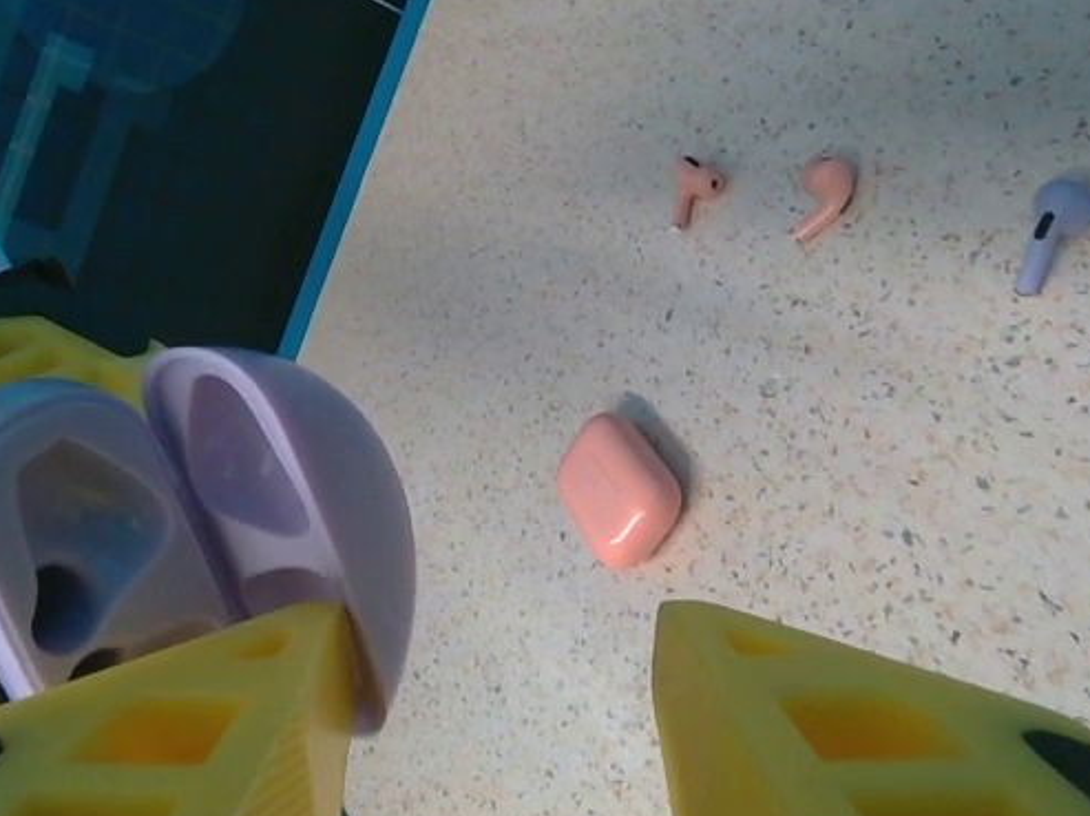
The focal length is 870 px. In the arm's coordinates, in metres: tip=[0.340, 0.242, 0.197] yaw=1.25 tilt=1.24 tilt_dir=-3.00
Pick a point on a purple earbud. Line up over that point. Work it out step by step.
Purple earbud: at (1068, 206)
Going straight down, the gripper lands at: (502, 642)
Offset right in the image ~ 0.027 m
Offset up in the image ~ 0.128 m
Image right, in the arm's axes = (cos(yaw), sin(yaw)) = (cos(1.25), sin(1.25)) = (0.315, 0.949)
Image up, in the arm's axes = (-sin(yaw), cos(yaw)) = (-0.949, 0.315)
Move = offset right * image right + offset up * image up = 0.027 * (0.315, 0.949) + 0.128 * (-0.949, 0.315) = (-0.113, 0.066) m
Target = tip + move = (0.340, 0.242) + (-0.113, 0.066) = (0.227, 0.308) m
Distance to move = sqrt((-0.113)**2 + 0.066**2) = 0.131 m
Lined up before moving (within 0.02 m)? 0.131 >= 0.02, so no
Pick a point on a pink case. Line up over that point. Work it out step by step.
Pink case: at (622, 494)
Going straight down, the gripper lands at: (502, 642)
Offset right in the image ~ -0.141 m, after correcting for the viewing angle (in raw pixels, the point is right of the landing spot)
Offset up in the image ~ 0.097 m
Image right, in the arm's axes = (cos(yaw), sin(yaw)) = (cos(1.25), sin(1.25)) = (0.315, 0.949)
Image up, in the arm's axes = (-sin(yaw), cos(yaw)) = (-0.949, 0.315)
Move = offset right * image right + offset up * image up = -0.141 * (0.315, 0.949) + 0.097 * (-0.949, 0.315) = (-0.136, -0.103) m
Target = tip + move = (0.340, 0.242) + (-0.136, -0.103) = (0.204, 0.139) m
Distance to move = sqrt((-0.136)**2 + (-0.103)**2) = 0.171 m
Lined up before moving (within 0.02 m)? 0.171 >= 0.02, so no
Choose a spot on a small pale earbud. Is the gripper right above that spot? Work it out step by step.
Small pale earbud: at (828, 178)
Going straight down, the gripper lands at: (502, 642)
Offset right in the image ~ -0.035 m, after correcting for the viewing angle (in raw pixels, the point is right of the landing spot)
Offset up in the image ~ 0.180 m
Image right, in the arm's axes = (cos(yaw), sin(yaw)) = (cos(1.25), sin(1.25)) = (0.315, 0.949)
Image up, in the arm's axes = (-sin(yaw), cos(yaw)) = (-0.949, 0.315)
Move = offset right * image right + offset up * image up = -0.035 * (0.315, 0.949) + 0.180 * (-0.949, 0.315) = (-0.182, 0.023) m
Target = tip + move = (0.340, 0.242) + (-0.182, 0.023) = (0.158, 0.265) m
Distance to move = sqrt((-0.182)**2 + 0.023**2) = 0.183 m
Lined up (within 0.02 m)? 0.183 >= 0.02, so no
